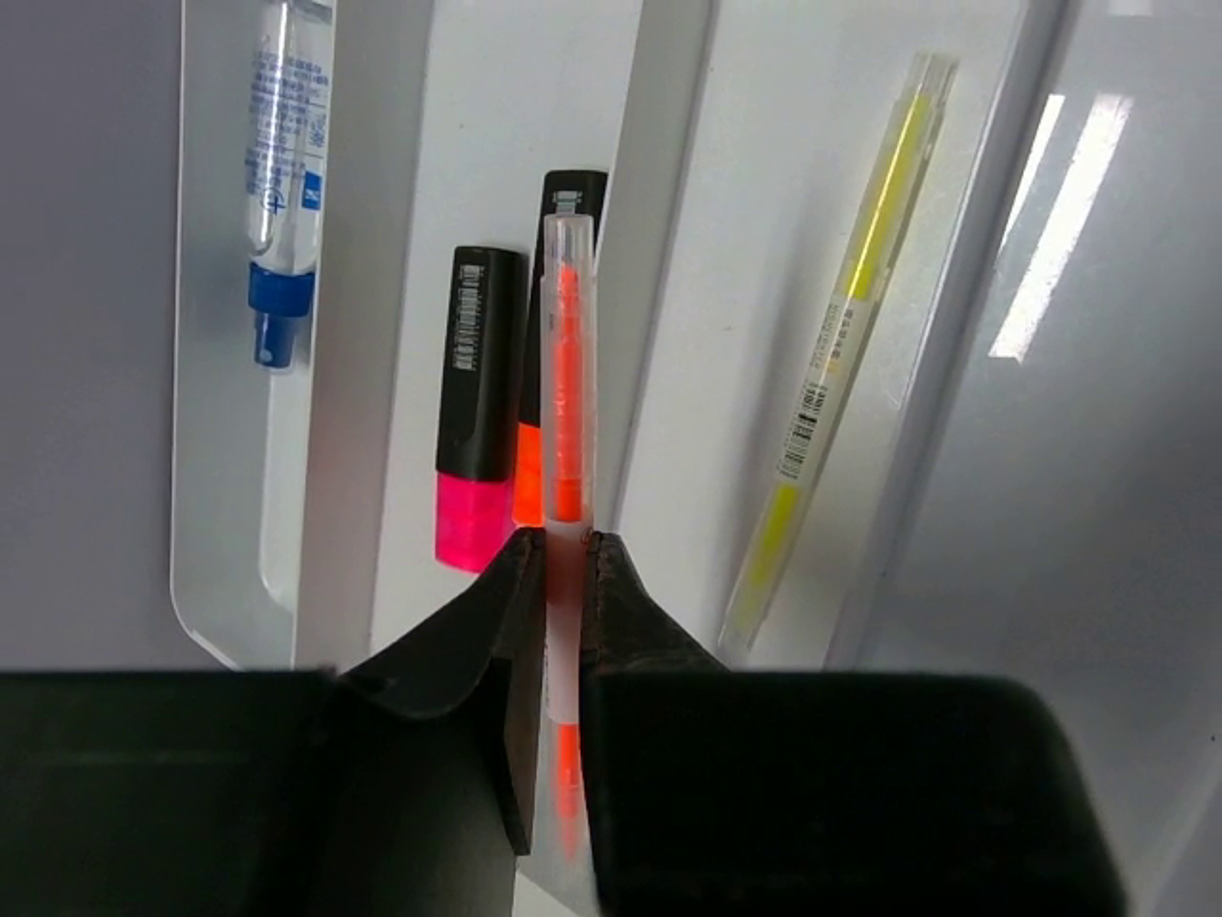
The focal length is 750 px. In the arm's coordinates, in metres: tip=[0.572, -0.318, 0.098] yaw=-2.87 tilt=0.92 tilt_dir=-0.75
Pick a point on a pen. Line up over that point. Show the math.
Pen: pixel (913, 125)
Spot straight below the gripper: (725, 496)
Gap right in the picture ≈ 0.046 m
Gap up in the picture ≈ 0.090 m
Picture right, in the arm's axes = (cos(yaw), sin(yaw)) = (cos(-2.87), sin(-2.87)) = (-0.963, -0.268)
Picture up, in the arm's axes = (-sin(yaw), cos(yaw)) = (0.268, -0.963)
Move = gap right * picture right + gap up * picture up = 0.046 * (-0.963, -0.268) + 0.090 * (0.268, -0.963) = (-0.020, -0.099) m
Goal = tip + move = (0.572, -0.318) + (-0.020, -0.099) = (0.552, -0.417) m
Length of the move = sqrt((-0.020)^2 + (-0.099)^2) = 0.101 m
Lined up before the move (within 0.02 m)? 0.101 >= 0.02, so no
